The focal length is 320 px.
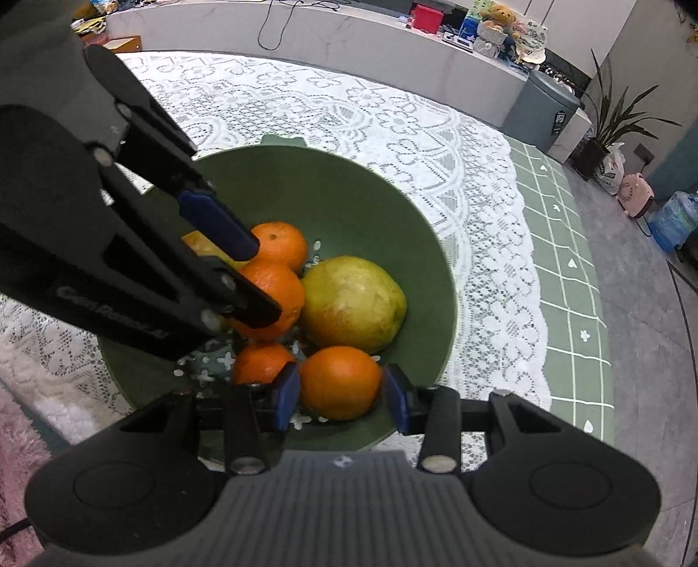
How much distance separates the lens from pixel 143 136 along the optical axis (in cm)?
10.4

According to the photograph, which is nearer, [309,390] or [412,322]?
[309,390]

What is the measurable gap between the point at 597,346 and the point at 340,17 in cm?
153.0

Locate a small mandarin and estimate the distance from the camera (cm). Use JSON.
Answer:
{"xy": [262, 362], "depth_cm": 17.4}

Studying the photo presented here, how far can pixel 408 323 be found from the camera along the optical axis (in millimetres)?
198

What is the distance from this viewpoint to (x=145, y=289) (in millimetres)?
67

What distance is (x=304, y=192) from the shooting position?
22.7 centimetres

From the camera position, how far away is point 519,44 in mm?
1046

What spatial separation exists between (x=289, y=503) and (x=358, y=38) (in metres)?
1.61

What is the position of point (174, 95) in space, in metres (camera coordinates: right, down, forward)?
(-0.243, -0.286, 0.361)

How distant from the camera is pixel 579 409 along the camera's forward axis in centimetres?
24.1

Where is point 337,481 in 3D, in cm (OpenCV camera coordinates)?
(-0.1, 3.1, 4.9)

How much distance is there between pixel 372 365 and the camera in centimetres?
15.0

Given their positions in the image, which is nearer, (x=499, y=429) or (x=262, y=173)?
(x=499, y=429)

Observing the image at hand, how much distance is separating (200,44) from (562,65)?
190.7 centimetres

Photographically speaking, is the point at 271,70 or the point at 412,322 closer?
the point at 412,322

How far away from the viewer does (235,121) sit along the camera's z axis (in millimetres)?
342

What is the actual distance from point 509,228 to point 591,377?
191 mm
